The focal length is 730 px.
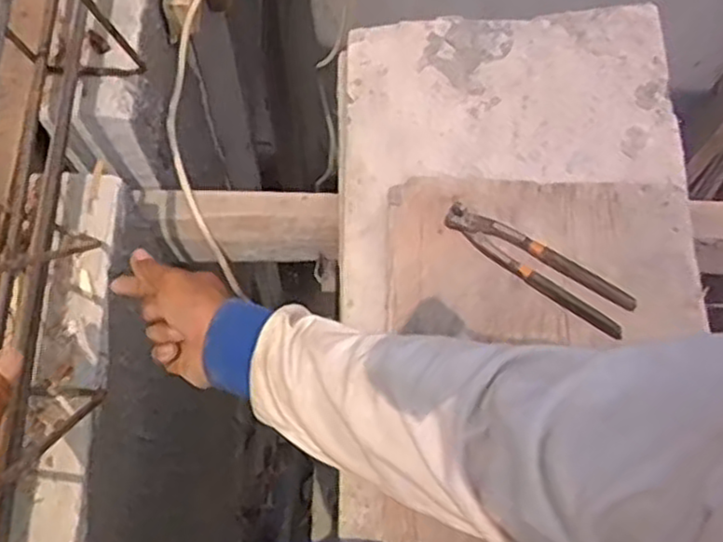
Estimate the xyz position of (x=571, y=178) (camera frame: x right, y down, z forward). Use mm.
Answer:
(246, -109, 861)

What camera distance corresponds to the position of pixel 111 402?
718 millimetres

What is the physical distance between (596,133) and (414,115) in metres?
0.225

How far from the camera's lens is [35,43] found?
0.828 metres

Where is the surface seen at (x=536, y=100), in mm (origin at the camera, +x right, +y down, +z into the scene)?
(215, -210, 904)

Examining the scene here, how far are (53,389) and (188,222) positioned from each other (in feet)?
0.954

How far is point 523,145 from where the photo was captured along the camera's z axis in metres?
0.877

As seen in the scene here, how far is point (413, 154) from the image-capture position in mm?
868

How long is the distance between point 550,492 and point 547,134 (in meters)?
0.606

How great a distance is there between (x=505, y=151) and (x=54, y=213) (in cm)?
50.4

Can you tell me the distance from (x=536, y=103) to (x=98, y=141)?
20.49 inches

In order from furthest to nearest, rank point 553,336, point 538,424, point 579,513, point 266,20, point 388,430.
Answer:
point 266,20 > point 553,336 > point 388,430 > point 538,424 > point 579,513

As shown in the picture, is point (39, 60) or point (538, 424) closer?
point (538, 424)

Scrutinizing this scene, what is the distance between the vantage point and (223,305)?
1.858 feet

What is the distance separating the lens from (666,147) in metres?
0.877

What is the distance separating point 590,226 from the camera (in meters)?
0.823

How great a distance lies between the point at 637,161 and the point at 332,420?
1.854 feet

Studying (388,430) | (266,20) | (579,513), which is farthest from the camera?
(266,20)

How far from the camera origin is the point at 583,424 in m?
0.355

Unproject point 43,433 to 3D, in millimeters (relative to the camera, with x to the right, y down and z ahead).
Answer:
(-285, 145, 657)

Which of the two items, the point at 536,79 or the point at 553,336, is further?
the point at 536,79

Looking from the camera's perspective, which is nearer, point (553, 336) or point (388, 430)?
point (388, 430)

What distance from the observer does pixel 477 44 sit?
923 mm
